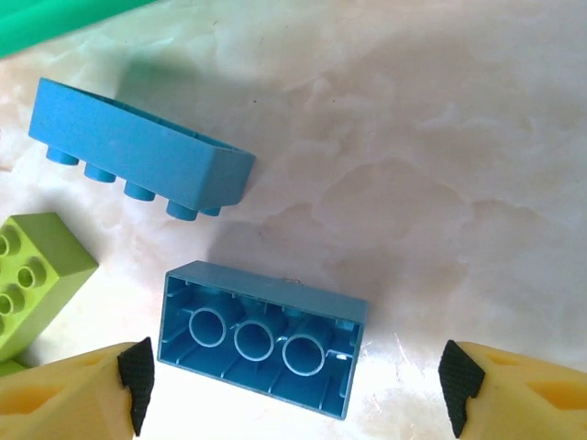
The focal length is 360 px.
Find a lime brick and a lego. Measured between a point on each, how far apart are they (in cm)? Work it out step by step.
Lime brick: at (46, 265), depth ≈ 13.4 cm
Lego: at (280, 339), depth ≈ 11.5 cm
Gap in the image plane ≈ 9.1 cm
Depth gap = 13.4 − 11.5 = 1.9 cm
Straight-line distance = √(gap in the image plane² + depth gap²) = √(9.1² + 1.9²) = 9.3 cm
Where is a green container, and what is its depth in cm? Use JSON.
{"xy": [29, 22], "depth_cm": 10.8}
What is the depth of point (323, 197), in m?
0.124
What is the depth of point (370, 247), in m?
0.122
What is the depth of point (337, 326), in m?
0.113
